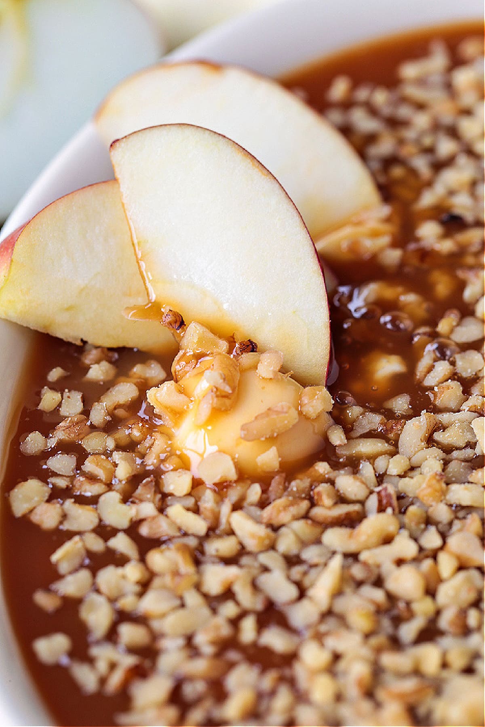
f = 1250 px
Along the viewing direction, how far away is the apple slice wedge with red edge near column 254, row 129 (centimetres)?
27.4 cm
